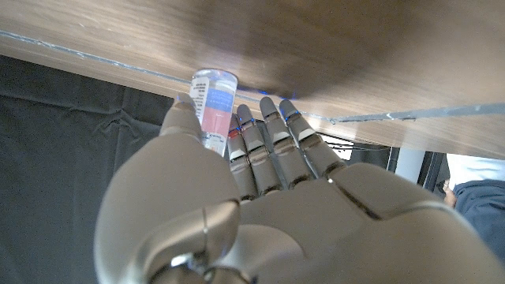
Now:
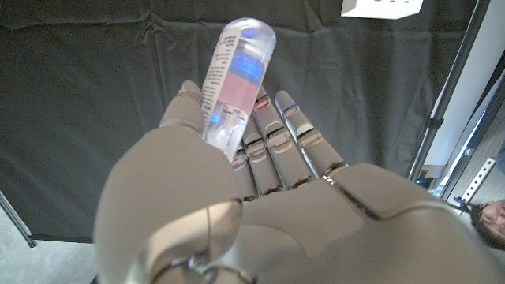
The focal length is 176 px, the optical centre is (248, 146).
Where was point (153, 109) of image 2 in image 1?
[94, 196]
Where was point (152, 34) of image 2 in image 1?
[117, 127]
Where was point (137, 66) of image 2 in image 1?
[90, 151]
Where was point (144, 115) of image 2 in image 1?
[80, 201]
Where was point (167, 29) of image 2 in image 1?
[134, 126]
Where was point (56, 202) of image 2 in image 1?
out of view
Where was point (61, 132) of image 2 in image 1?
out of view
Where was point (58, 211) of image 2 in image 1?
out of view
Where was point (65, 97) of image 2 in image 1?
out of view
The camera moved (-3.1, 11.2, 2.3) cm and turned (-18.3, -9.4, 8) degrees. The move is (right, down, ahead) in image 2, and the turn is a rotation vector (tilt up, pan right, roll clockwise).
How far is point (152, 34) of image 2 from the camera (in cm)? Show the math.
In image 1: (117, 127)
Lens distortion: small, but non-square pixels can throw off triangulation
Estimated depth ≈ 45.3 cm
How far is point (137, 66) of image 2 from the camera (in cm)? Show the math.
In image 1: (90, 151)
Lens distortion: small, but non-square pixels can throw off triangulation
Estimated depth ≈ 48.5 cm
